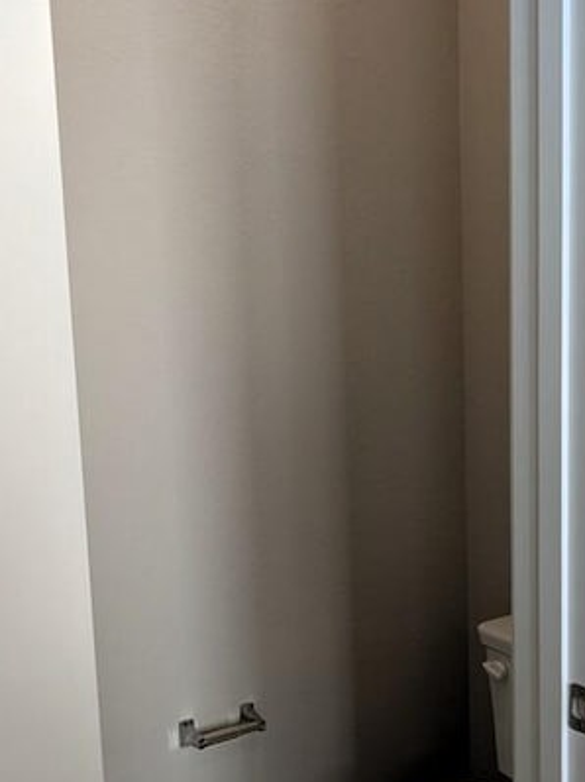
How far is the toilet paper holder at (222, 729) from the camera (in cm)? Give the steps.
Edge pixels: (177, 741), (265, 717)
True size ≈ 18.8 cm
Apparent size = sqrt((265 - 177)^2 + (741 - 717)^2) = 91 px
Focal length ≈ 830 px
Distance from the camera = focal length * true size / apparent size = 830 * 18.8 / 91 = 171.5 cm
